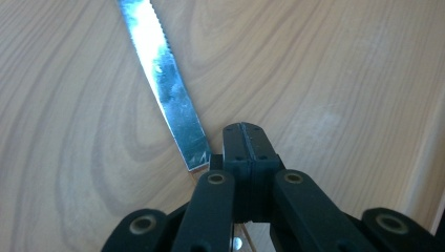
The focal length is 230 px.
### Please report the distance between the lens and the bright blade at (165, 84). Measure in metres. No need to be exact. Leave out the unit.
0.11

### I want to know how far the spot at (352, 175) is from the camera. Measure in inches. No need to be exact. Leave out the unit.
5

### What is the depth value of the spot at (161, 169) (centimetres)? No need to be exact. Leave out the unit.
11

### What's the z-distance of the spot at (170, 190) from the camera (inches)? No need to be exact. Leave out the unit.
4

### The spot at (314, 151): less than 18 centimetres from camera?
yes

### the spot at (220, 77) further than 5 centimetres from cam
yes

